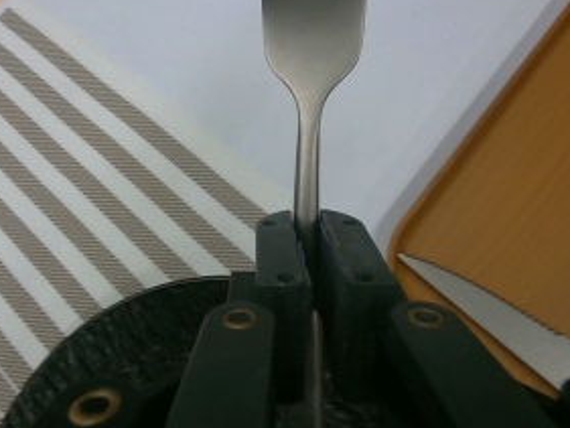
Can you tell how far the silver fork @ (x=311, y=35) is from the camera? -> Approx. 9.8 centimetres.
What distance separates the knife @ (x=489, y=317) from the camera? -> Approx. 19.4 centimetres.
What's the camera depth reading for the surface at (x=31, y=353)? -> Approx. 22.1 centimetres.
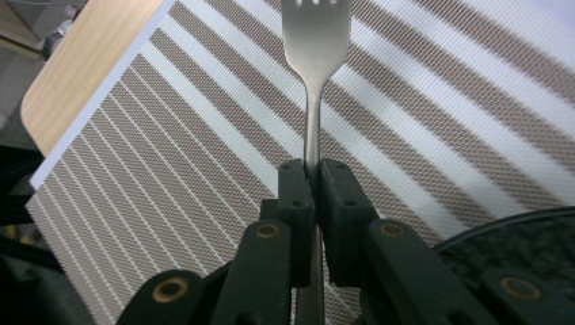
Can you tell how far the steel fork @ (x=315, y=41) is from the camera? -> Approx. 9.5 centimetres.
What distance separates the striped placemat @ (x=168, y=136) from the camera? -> Approx. 19.9 centimetres.
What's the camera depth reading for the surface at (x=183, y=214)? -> Approx. 18.7 centimetres.
